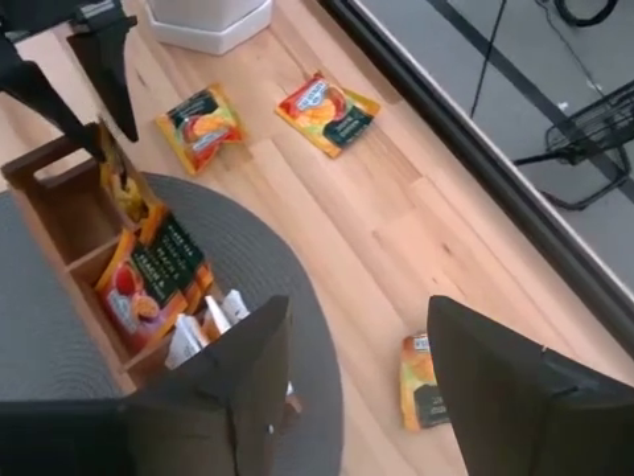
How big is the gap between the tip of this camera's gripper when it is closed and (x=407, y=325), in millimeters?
222

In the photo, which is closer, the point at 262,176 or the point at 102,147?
the point at 102,147

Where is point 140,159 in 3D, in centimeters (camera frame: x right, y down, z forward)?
(-15.1, -6.7, 36.9)

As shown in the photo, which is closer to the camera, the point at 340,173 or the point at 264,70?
the point at 340,173

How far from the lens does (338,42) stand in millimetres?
434

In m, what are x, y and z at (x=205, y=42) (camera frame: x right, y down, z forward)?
(-0.106, -0.185, 0.409)

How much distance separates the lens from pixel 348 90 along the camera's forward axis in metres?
0.392

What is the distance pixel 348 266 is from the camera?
1.105 ft

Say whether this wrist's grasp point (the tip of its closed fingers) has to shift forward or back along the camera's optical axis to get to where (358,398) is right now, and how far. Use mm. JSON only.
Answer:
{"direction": "forward", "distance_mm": 188}

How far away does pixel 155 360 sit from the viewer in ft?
0.852

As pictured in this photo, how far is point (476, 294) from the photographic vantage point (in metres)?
0.331

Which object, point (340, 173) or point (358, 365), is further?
point (340, 173)

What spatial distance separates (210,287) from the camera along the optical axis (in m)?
0.259

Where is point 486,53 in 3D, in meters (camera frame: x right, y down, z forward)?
(0.633, -0.686, 1.580)

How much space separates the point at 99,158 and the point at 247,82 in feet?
0.533

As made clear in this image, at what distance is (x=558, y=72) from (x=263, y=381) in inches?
72.94

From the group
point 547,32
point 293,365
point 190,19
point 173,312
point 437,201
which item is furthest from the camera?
point 547,32

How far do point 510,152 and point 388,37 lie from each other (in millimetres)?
1135

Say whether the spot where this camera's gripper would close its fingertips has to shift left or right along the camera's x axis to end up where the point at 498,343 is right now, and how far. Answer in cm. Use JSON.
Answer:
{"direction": "right", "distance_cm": 2.1}

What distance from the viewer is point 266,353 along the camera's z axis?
73 millimetres

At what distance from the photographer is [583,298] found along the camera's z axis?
1.081ft

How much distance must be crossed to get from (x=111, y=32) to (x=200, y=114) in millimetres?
124

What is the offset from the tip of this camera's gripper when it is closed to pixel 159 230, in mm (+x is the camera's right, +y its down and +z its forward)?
(-111, -24, 162)

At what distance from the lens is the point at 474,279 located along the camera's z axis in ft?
1.102

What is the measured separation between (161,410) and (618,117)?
1391 millimetres

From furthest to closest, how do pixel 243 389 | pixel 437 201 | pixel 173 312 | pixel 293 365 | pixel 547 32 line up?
pixel 547 32 > pixel 437 201 > pixel 293 365 > pixel 173 312 > pixel 243 389

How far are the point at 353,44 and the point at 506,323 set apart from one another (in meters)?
0.304
